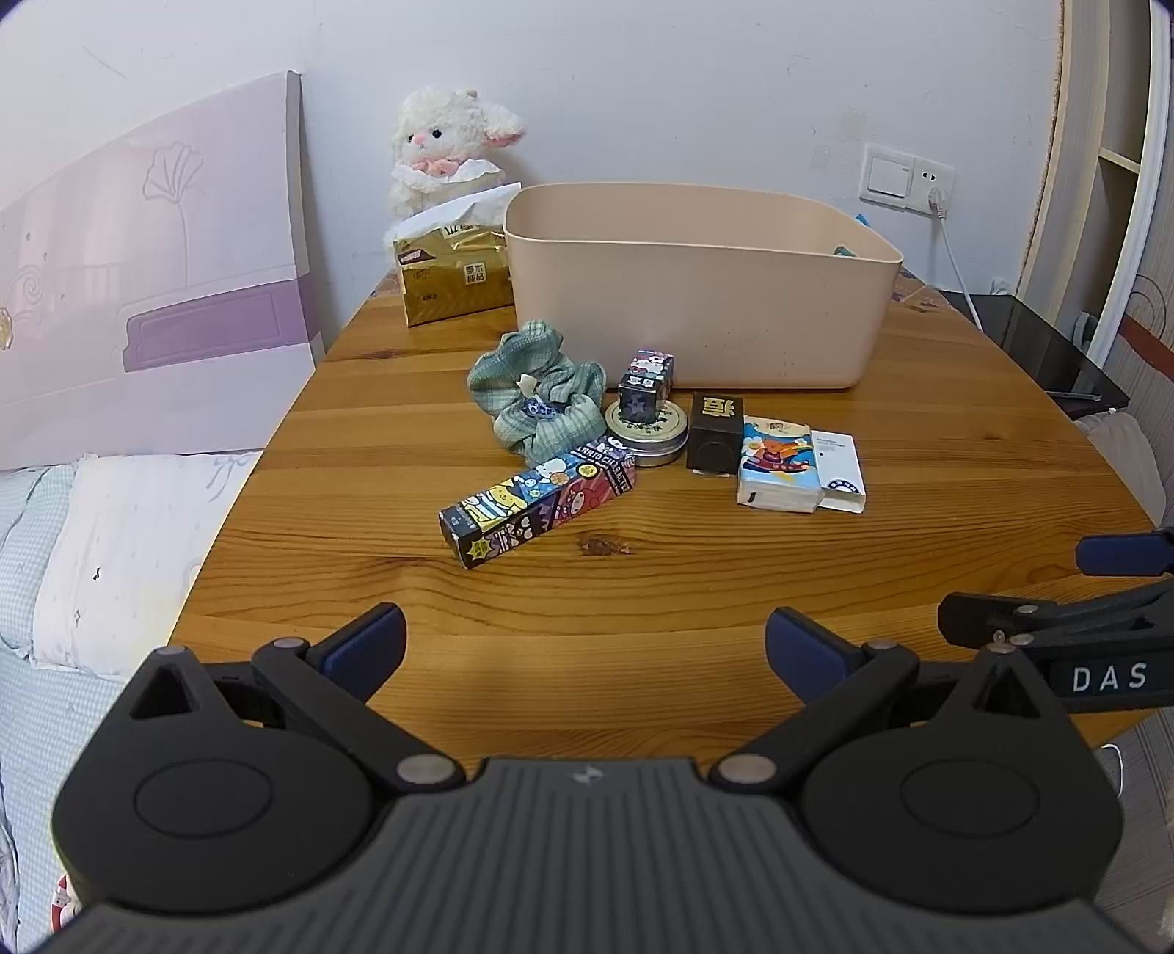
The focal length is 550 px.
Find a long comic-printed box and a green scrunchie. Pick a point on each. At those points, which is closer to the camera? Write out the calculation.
Long comic-printed box: pixel (527, 505), depth ≈ 28.5 cm
Green scrunchie: pixel (564, 419), depth ≈ 32.8 cm
Comparison: 28.5 < 32.8
Closer: long comic-printed box
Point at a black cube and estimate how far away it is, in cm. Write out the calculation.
Pixel: (715, 422)
Edge pixels: (690, 430), (742, 437)
Size in the image = sqrt((742 - 690)^2 + (437 - 430)^2) = 52 px
Physical size ≈ 3.2 cm
Distance from the camera = focal length * physical size / size in the image = 550 * 3.2 / 52 = 33.8 cm
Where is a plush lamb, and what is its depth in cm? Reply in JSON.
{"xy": [446, 130], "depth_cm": 52.2}
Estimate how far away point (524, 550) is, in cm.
29.3
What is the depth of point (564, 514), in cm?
30.5
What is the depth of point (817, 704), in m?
0.074
